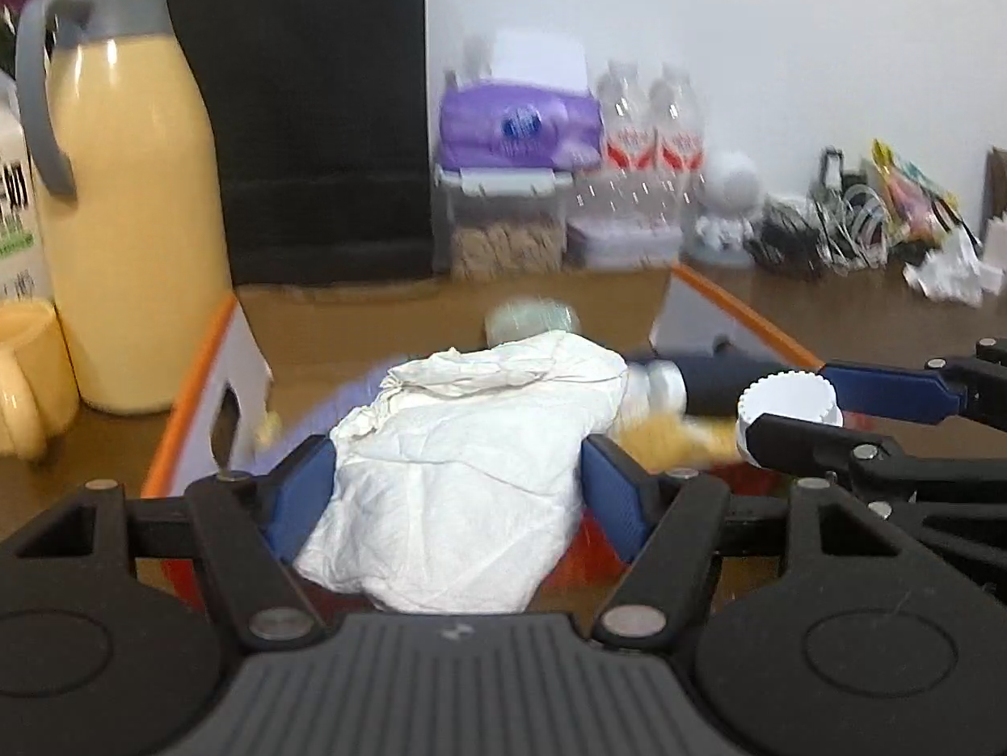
For the white cloth at (452, 508) to end up at the yellow mug, does it shift right or left? Return JSON. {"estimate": "left"}
I need the purple tissue pack at the yellow mug. Do I move it left or right in the picture? Return JSON. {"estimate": "left"}
The yellow mug stays put; to reach it, must the white cloth at (452, 508) move farther from the camera or closer to it? Return JSON. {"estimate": "farther"}
